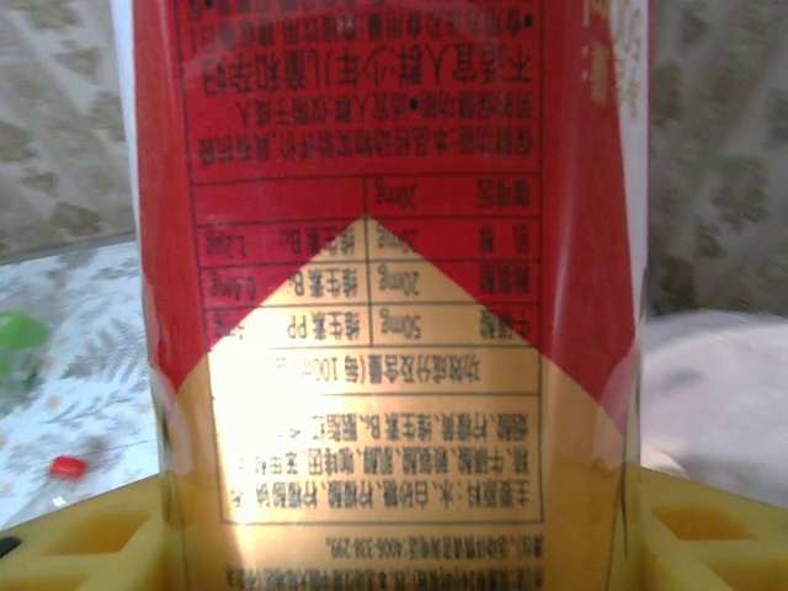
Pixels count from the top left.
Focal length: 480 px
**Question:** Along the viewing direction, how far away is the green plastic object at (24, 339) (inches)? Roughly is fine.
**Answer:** 21

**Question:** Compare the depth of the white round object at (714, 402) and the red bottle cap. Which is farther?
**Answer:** red bottle cap

